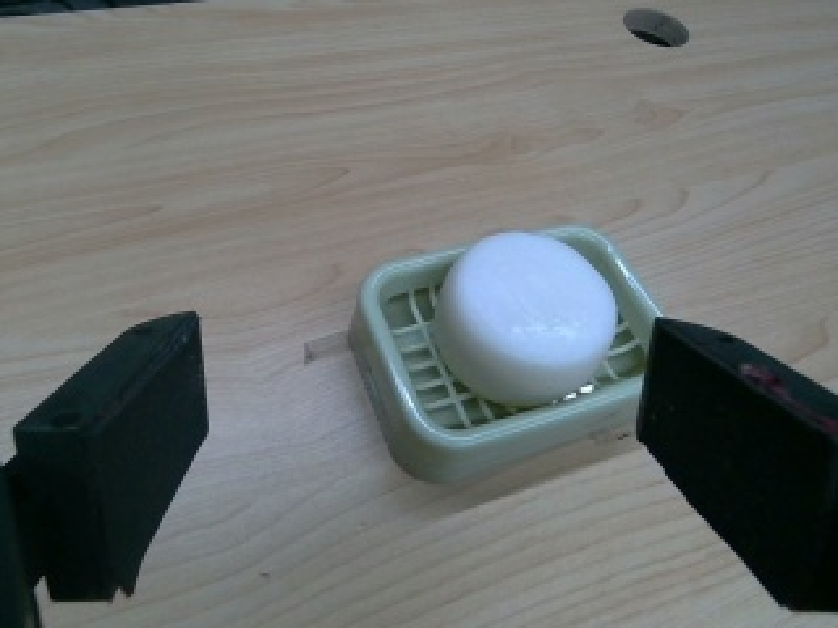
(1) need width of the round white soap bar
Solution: 63 mm
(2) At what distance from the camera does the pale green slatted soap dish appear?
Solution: Its depth is about 199 mm.
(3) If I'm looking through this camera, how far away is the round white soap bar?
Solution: It's about 202 mm away.
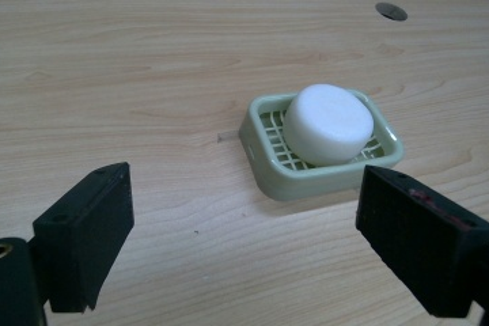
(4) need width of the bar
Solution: 62 mm
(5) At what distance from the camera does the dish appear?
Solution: Its depth is about 217 mm.
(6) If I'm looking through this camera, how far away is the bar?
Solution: It's about 217 mm away.
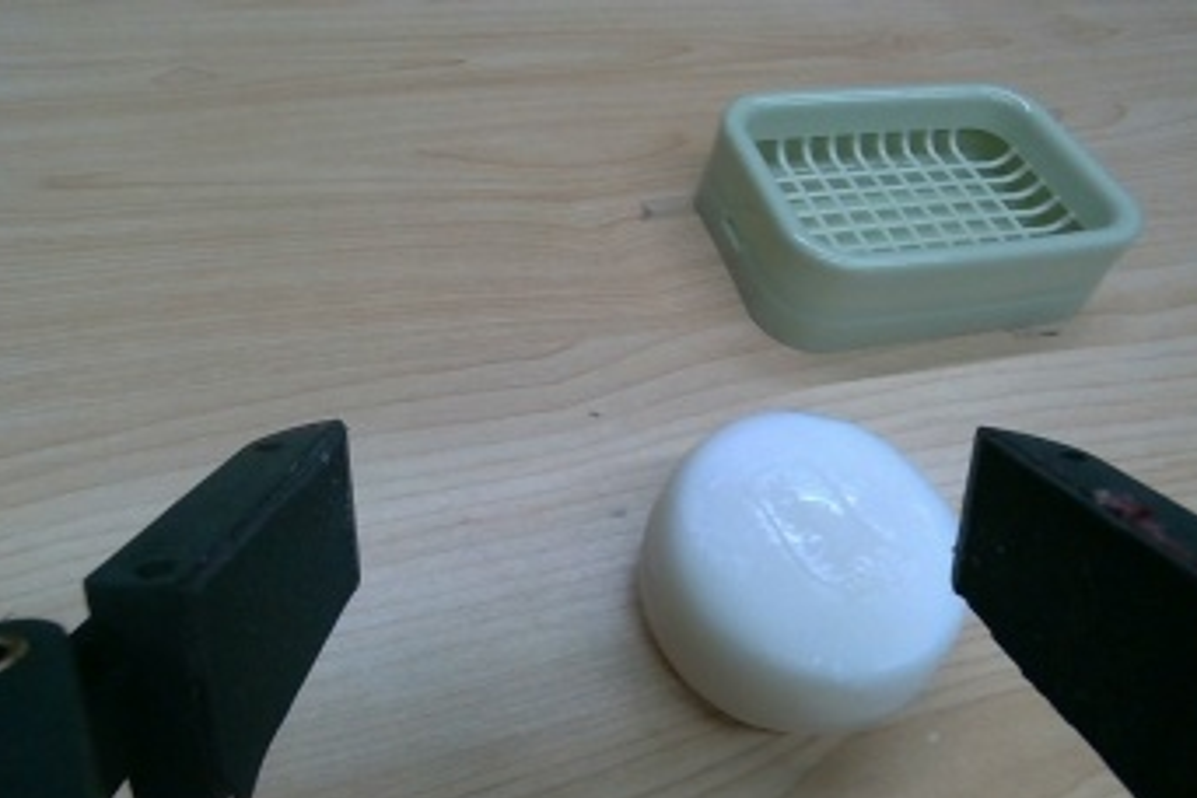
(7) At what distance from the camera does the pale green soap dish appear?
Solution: Its depth is about 249 mm.
